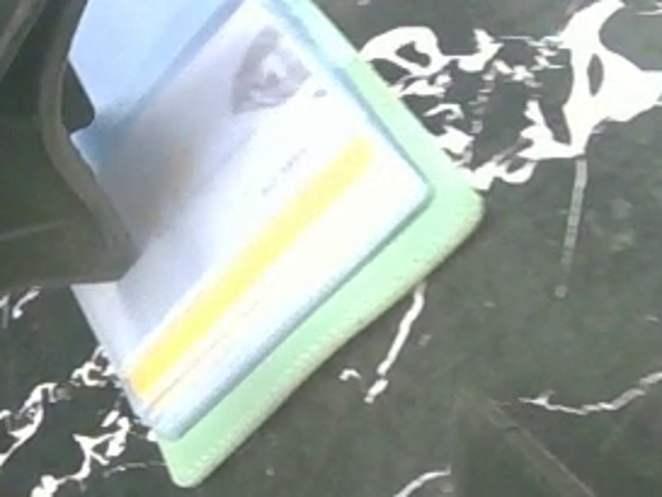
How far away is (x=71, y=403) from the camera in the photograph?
296 millimetres

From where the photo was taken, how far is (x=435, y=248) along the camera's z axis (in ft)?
0.780

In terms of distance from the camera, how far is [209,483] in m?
0.267

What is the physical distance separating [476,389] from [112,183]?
11.8cm

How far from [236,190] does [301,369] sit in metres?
0.047

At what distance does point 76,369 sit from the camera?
29.7cm

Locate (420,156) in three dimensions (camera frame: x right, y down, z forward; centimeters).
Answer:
(2.0, -2.1, 24.8)

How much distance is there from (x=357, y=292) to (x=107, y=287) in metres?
0.075

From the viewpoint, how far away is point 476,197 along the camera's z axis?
0.240m

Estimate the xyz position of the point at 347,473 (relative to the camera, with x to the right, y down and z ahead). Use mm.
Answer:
(3, 53, 248)

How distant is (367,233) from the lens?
24.2cm

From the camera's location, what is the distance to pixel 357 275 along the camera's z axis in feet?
0.802

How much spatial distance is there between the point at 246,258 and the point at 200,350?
2.7 centimetres

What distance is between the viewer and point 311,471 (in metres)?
0.253

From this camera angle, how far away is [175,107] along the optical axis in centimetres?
27.9

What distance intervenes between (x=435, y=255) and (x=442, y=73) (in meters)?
0.046

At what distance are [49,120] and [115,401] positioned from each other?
4.33 inches

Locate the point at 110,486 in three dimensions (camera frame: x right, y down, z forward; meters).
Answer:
(-0.061, 0.065, 0.283)
